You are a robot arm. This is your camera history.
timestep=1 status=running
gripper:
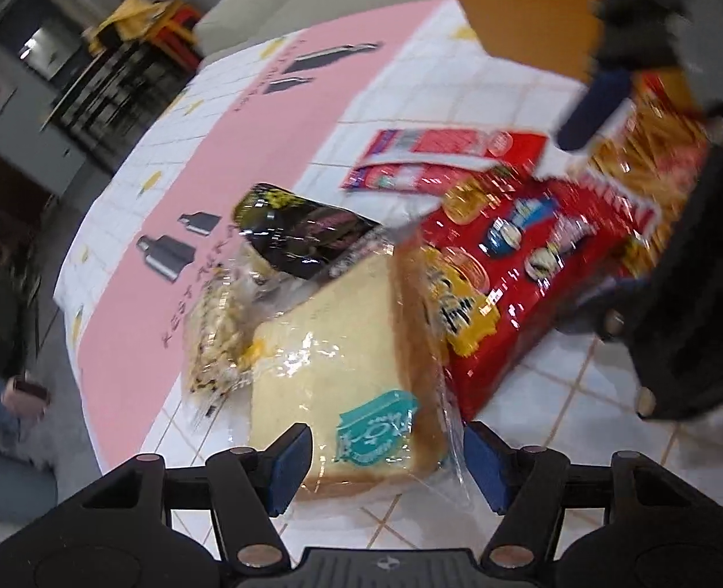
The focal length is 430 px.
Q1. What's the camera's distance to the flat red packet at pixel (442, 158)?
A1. about 10.0 inches

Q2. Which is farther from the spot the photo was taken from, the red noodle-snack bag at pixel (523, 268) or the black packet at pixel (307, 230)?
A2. the black packet

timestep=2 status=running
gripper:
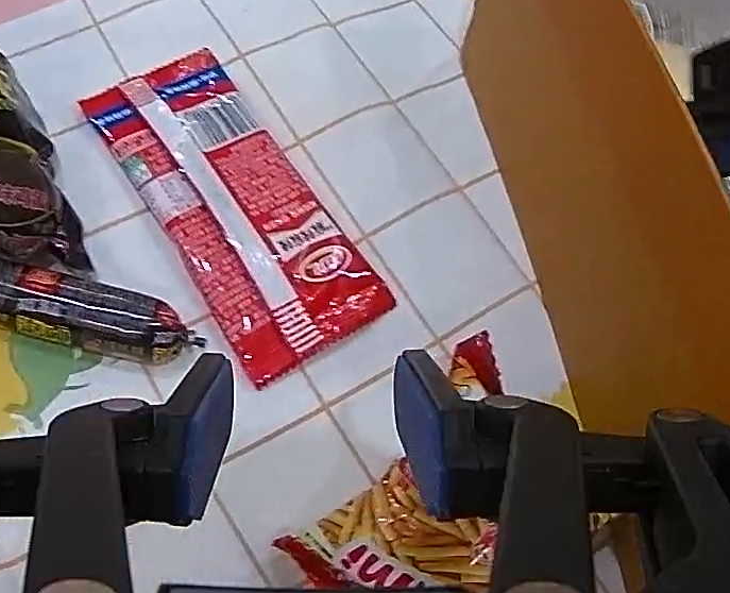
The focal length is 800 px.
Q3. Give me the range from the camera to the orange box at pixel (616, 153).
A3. about 9.5 inches

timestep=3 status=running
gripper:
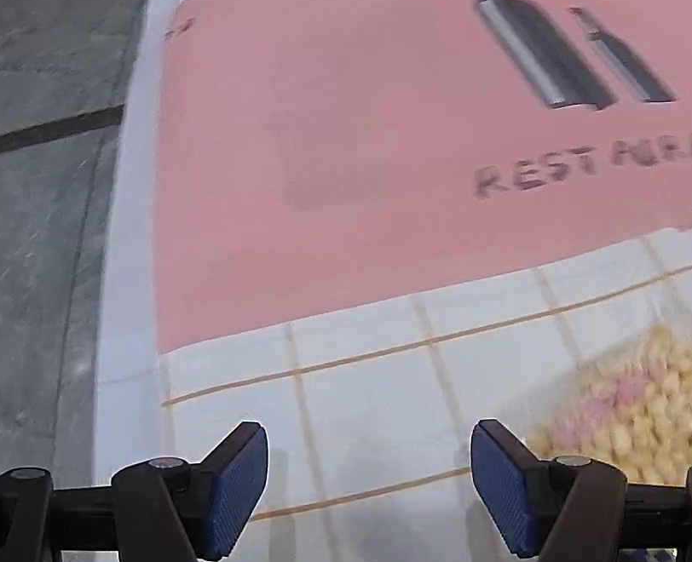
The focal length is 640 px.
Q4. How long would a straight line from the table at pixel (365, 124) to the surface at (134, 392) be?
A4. about 6.3 inches

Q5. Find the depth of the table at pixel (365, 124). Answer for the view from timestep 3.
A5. about 11.5 inches

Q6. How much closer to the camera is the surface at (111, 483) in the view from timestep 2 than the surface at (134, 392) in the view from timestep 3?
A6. 5.4 inches

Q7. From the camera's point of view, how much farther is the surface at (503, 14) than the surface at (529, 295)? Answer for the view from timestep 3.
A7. about 4.6 inches

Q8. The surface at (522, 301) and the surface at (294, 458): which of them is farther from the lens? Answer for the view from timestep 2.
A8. the surface at (522, 301)

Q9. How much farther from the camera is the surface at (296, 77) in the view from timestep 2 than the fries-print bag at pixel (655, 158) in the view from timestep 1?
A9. 7.1 inches

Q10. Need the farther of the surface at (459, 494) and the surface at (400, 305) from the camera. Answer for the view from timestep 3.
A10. the surface at (400, 305)

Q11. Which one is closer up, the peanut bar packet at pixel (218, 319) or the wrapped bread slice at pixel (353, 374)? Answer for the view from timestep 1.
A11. the wrapped bread slice

